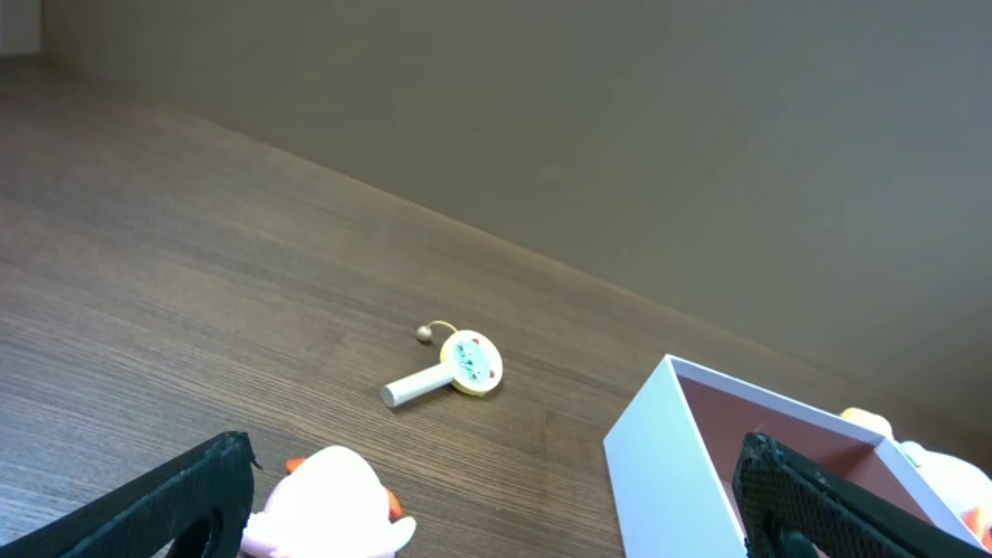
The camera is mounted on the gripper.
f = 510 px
1. Estimate the vertical offset, in the gripper frame, from the end-effector axis to the pink toy located at (321, 520).
Down 11 centimetres.
2. how much left or right till im lined up with the pink toy located at (321, 520)
Left 7 centimetres.
3. How far away does the pink toy located at (321, 520) sit from the point where this was shot?
21 centimetres.
4. left or right of the gripper, the yellow disc rattle located at (470, 369)?
Left.
